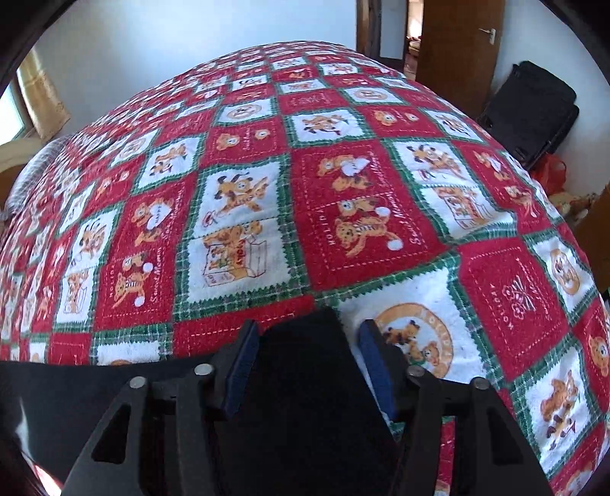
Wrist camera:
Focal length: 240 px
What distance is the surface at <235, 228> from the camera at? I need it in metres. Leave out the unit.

0.187

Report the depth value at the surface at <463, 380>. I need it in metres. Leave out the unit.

0.101

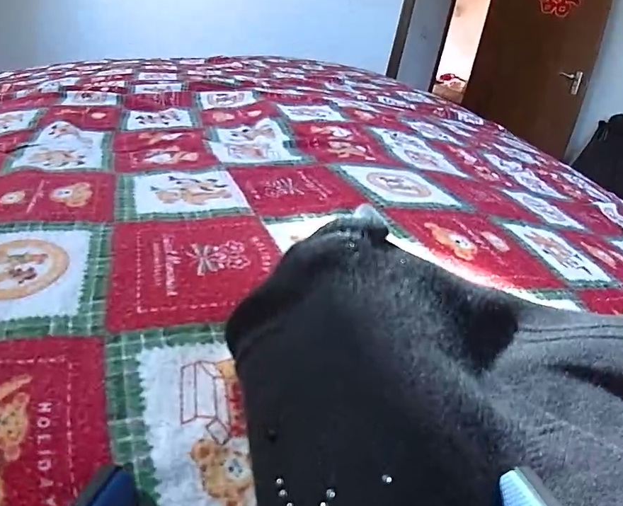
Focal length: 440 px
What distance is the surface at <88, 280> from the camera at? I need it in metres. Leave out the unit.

0.171

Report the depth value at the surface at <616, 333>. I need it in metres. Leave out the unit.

0.146

